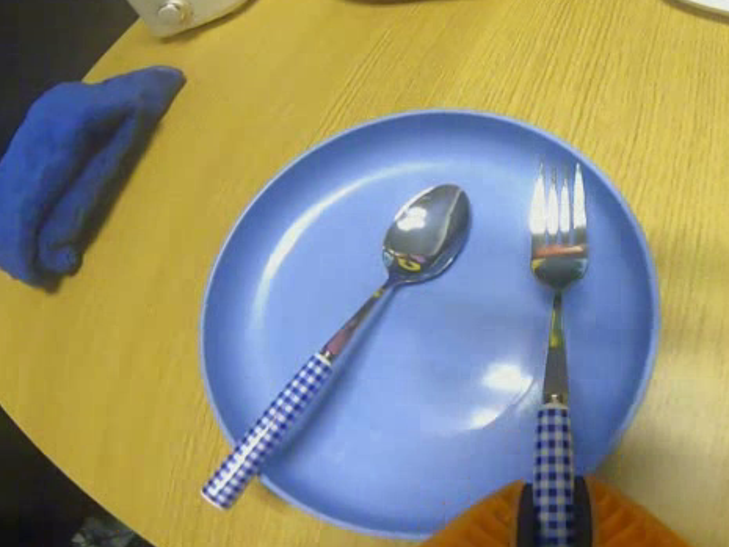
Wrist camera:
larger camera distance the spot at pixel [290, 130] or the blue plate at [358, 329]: The spot at pixel [290, 130].
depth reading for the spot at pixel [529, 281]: 216 mm.
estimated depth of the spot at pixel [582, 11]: 283 mm.
